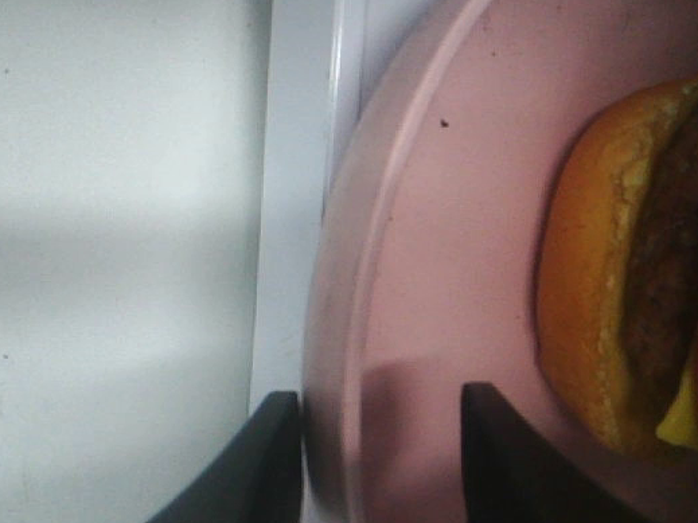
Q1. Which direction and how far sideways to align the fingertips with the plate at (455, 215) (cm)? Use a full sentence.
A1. The lateral offset of the plate at (455, 215) from the gripper fingertips is 2.1 centimeters to the right.

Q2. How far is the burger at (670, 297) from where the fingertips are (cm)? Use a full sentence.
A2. The straight-line distance between the gripper tips and the burger at (670, 297) is 8.4 centimeters.

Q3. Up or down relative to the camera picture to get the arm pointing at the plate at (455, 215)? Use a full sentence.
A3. To aim directly at the plate at (455, 215), the end effector must shift, in its own camera frame, up.

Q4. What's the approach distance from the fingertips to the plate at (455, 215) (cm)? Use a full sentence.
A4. The forward distance from the fingertips along the gripper's pointing direction to the plate at (455, 215) is 5.6 centimeters.

